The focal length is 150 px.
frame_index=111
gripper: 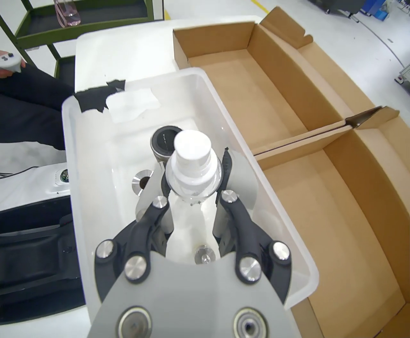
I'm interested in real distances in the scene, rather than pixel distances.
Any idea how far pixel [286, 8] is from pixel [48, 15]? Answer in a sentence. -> My estimate is 264.3 centimetres.
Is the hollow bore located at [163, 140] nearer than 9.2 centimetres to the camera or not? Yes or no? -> No
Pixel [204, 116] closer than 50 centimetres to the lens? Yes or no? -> Yes
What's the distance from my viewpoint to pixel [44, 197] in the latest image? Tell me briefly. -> Close to 42.6 centimetres.
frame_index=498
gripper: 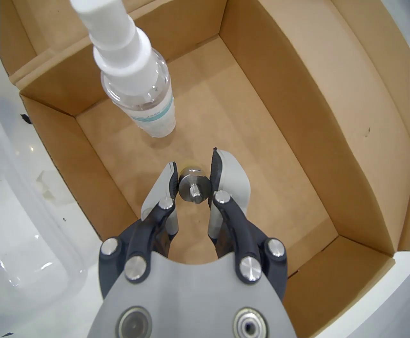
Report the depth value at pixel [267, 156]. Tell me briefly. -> Looks like 18.7 centimetres.
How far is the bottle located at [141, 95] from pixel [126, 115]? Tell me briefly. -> Looks like 10.6 centimetres.
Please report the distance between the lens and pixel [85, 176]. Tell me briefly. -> Depth: 13.2 centimetres.
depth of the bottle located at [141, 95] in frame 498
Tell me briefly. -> Roughly 8.5 centimetres.
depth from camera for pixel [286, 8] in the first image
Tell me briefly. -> Roughly 189.2 centimetres from the viewpoint.
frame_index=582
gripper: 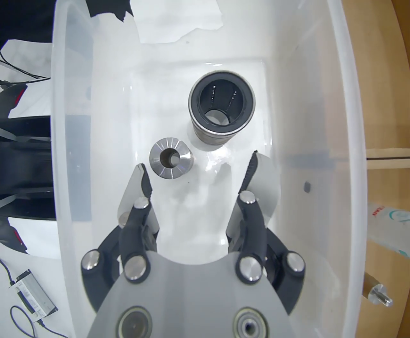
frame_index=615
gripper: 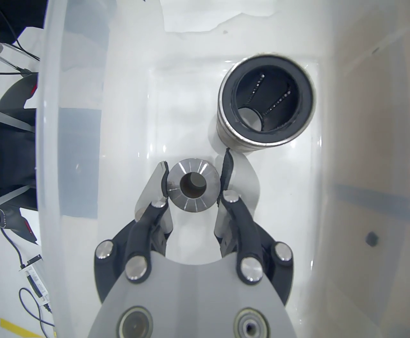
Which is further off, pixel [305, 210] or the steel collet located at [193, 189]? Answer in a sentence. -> Pixel [305, 210] lies farther out.
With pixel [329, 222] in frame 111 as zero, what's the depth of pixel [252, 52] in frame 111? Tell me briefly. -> About 14.5 centimetres.
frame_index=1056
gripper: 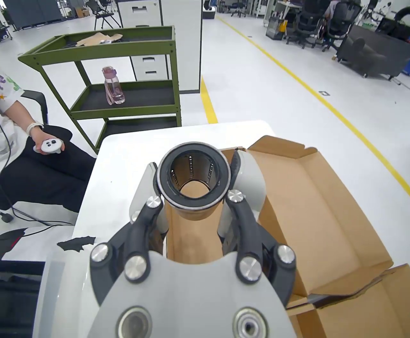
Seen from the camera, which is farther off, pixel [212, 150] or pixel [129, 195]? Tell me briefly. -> Pixel [129, 195], I'd say.
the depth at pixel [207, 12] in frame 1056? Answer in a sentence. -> The depth is 366.8 centimetres.
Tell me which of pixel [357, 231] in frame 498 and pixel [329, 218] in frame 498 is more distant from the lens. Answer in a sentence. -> Pixel [329, 218] in frame 498, it's more distant.
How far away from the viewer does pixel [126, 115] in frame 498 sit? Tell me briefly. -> Somewhere near 17.5 centimetres.
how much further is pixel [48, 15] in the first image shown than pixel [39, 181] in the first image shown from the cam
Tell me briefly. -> Looks like 24.8 centimetres.
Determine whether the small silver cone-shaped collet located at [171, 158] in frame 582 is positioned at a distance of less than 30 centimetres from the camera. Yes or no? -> Yes
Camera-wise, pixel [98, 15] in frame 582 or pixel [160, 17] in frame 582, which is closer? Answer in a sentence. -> Pixel [98, 15] in frame 582 is nearer the lens.
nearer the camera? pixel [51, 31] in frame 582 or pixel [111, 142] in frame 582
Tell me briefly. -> Going with pixel [111, 142] in frame 582.
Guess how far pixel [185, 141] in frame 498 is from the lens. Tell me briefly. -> Around 17.9 centimetres.
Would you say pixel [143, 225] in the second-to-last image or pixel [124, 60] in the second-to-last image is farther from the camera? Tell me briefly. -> pixel [124, 60] in the second-to-last image
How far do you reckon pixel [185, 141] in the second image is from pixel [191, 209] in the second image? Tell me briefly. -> roughly 7.9 centimetres
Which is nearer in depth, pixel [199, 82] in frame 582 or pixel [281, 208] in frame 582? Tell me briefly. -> Going with pixel [199, 82] in frame 582.
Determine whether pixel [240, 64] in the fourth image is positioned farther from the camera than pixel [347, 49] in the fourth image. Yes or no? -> No
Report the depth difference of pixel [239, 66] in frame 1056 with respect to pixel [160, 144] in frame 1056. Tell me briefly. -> 163.5 centimetres behind.
